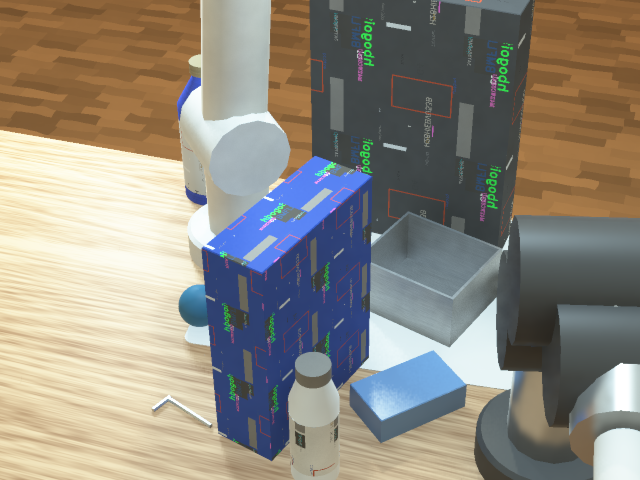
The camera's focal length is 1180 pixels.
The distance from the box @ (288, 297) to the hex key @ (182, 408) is 0.198 m.
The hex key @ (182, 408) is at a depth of 1.096 m.
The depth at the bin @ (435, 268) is 1.255 m.
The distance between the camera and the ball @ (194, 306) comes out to 1.163 m.
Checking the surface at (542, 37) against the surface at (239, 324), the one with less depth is the surface at (239, 324).
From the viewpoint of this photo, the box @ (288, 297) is 0.967 m away.
